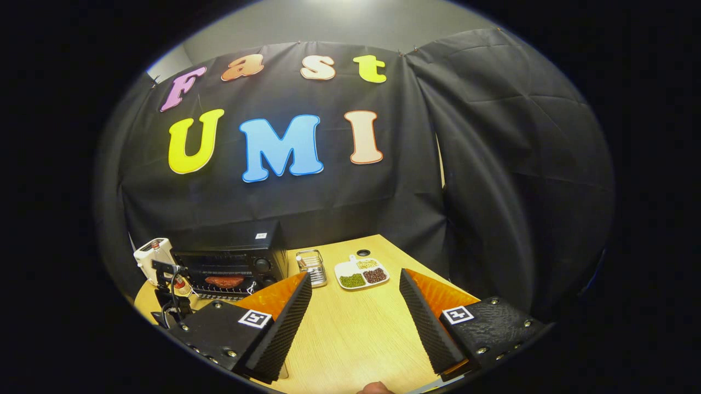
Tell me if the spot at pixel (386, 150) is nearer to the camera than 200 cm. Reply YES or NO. YES
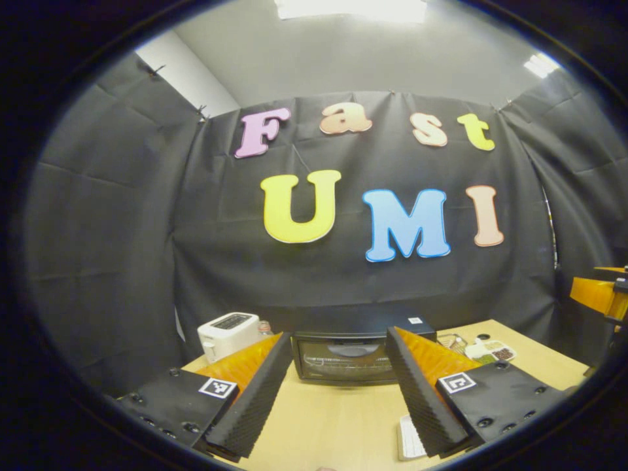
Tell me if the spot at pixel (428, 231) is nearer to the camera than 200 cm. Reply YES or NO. YES
